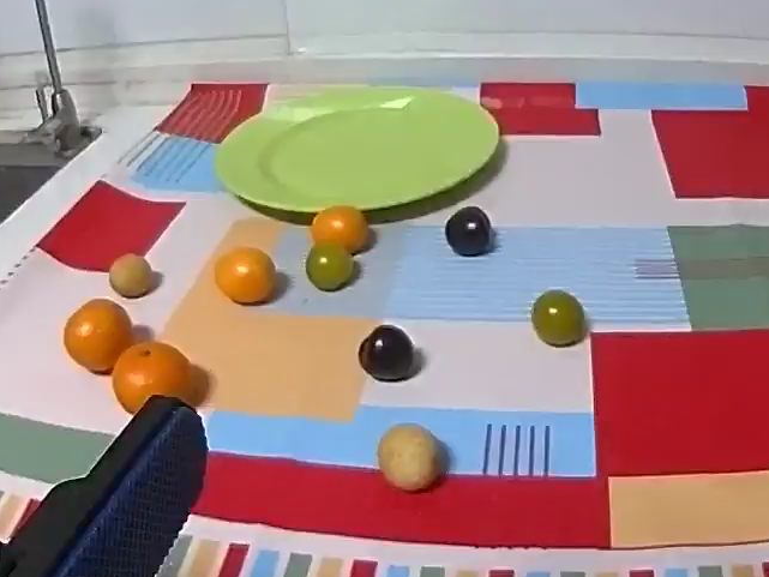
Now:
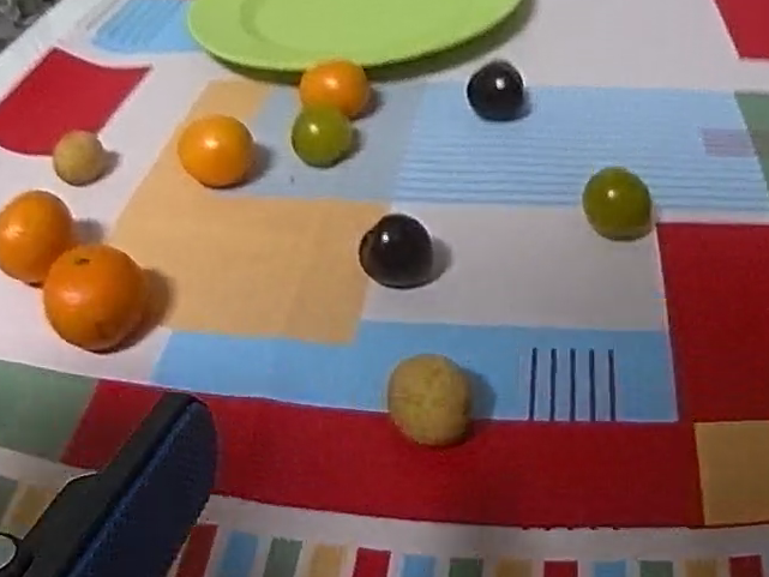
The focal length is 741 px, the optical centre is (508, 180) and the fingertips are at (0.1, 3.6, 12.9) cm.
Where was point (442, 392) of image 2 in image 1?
[418, 450]
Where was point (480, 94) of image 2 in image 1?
[456, 233]
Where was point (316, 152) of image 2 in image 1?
[325, 279]
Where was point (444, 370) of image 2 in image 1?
[419, 434]
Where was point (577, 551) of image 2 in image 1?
[515, 563]
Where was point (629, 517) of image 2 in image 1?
[555, 541]
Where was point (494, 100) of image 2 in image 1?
[467, 238]
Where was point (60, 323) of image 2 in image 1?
[126, 400]
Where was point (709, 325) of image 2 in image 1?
[626, 408]
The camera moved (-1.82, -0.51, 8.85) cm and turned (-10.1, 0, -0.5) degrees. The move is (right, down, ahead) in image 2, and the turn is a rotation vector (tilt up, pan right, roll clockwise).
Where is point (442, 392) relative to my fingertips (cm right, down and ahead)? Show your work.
Match in image 1: (418, 450)
Lens distortion: too large to triangulate
Depth by eye ≈ 21.1 cm
Right of the camera ≈ -1.9 cm
Down from the camera ≈ 6.2 cm
From the fingertips = (right, down, depth) − fingertips = (-1.9, 6.2, 21.1) − (0.1, 3.6, 12.9) = (-2.0, 2.6, 8.2) cm
Is that point where the fingertips would close? no
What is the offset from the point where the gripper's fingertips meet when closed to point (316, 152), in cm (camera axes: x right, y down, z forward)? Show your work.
Match in image 1: (325, 279)
Lens distortion: too large to triangulate
Depth by eye ≈ 32.3 cm
Right of the camera ≈ -8.6 cm
Down from the camera ≈ -1.2 cm
From the fingertips = (right, down, depth) − fingertips = (-8.6, -1.2, 32.3) − (0.1, 3.6, 12.9) = (-8.7, -4.8, 19.4) cm
Is that point where the fingertips would close? no
